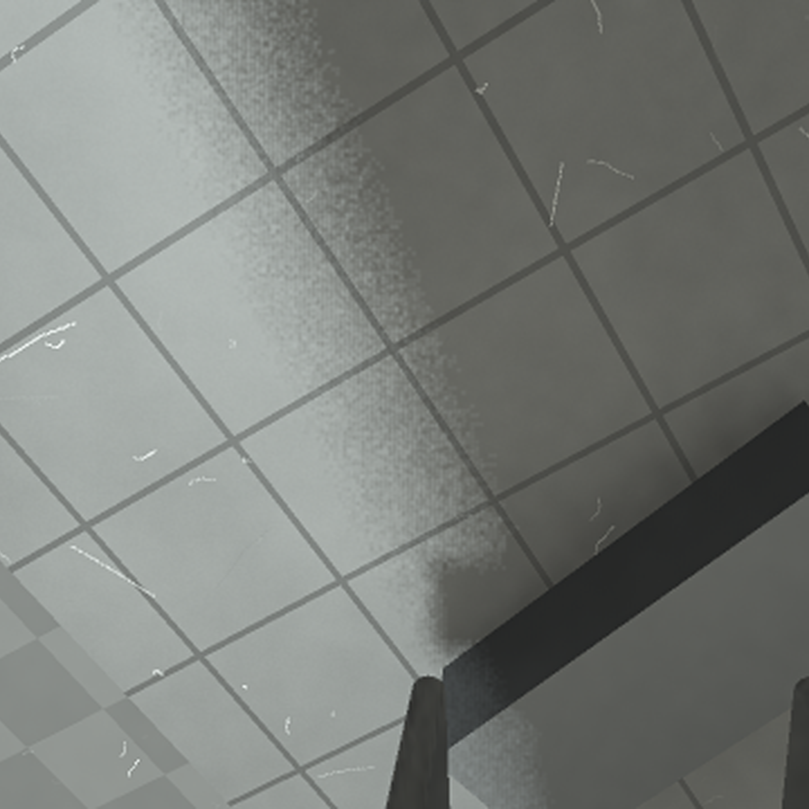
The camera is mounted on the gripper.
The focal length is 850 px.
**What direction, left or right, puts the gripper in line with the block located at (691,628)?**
right

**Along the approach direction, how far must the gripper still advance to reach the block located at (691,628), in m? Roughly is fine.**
0.08m

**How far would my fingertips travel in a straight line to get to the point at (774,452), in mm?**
112mm

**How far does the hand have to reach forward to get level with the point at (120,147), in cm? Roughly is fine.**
10cm

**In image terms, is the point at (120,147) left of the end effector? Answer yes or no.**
yes

